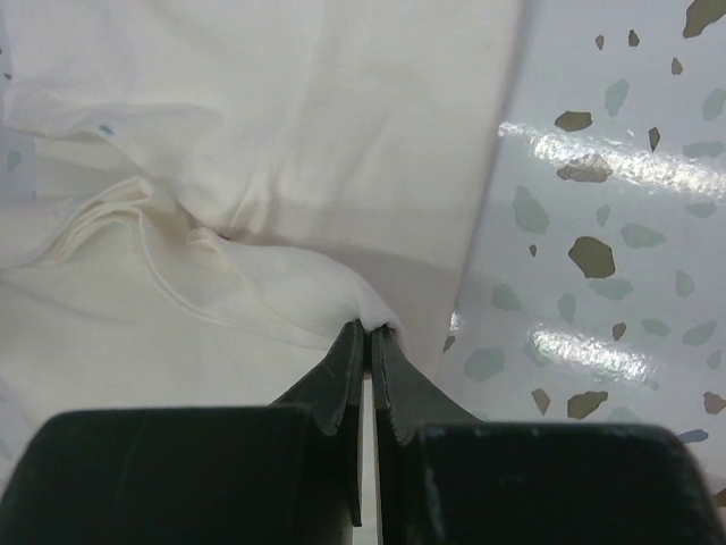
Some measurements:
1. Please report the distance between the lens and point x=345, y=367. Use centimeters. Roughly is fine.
10 cm
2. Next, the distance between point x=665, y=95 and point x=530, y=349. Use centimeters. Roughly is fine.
12 cm
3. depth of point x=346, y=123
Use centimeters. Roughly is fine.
20 cm
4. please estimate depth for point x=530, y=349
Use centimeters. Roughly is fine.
21 cm
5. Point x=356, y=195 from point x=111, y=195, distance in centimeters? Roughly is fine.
11 cm
